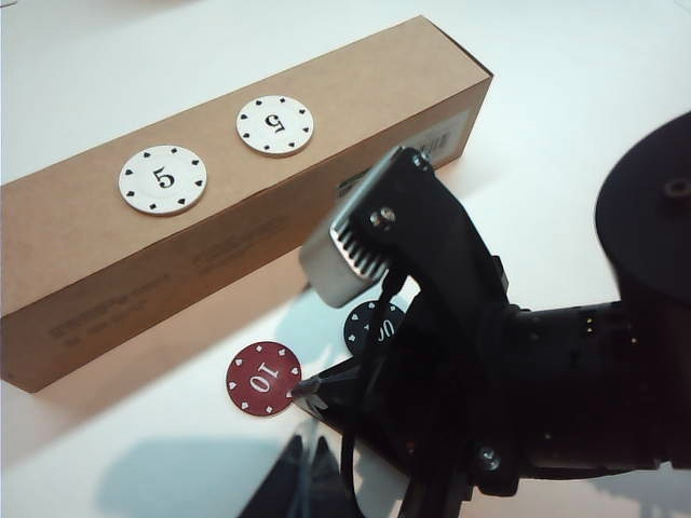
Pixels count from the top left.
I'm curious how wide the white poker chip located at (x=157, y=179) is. To grasp the white poker chip located at (x=157, y=179), the gripper must open about 38 millimeters.
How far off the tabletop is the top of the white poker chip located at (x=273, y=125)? Measured up from the tabletop, the highest point of the white poker chip located at (x=273, y=125) is at 69 millimeters.
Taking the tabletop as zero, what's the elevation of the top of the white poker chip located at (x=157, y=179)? Measured up from the tabletop, the highest point of the white poker chip located at (x=157, y=179) is at 69 millimeters.
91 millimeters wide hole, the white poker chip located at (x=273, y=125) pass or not Yes
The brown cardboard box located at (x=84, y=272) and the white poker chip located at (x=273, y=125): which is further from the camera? Of the brown cardboard box located at (x=84, y=272) and the white poker chip located at (x=273, y=125), the one sitting further away is the white poker chip.
